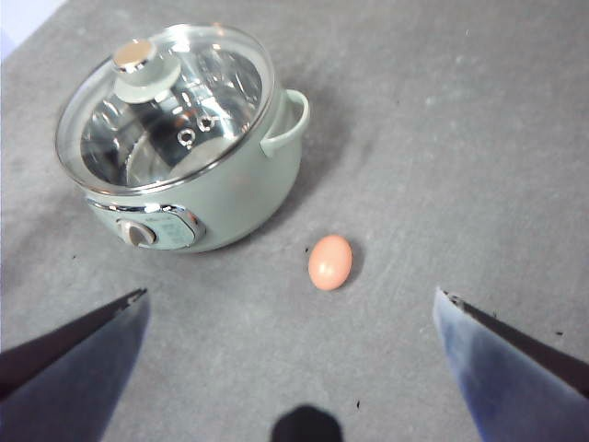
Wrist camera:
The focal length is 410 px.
In the camera image, which side of the lid, right or left, is the one farther from the gripper? left
Which way in the image should the knob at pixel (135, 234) be dragged so it ends up nearer the egg at pixel (329, 260), right or left? right
To get farther from the knob, which way should the gripper slide sideways in the camera's view, left or right? right
From the camera's angle, does the lid head right if it's pushed away from the egg at pixel (329, 260)? no
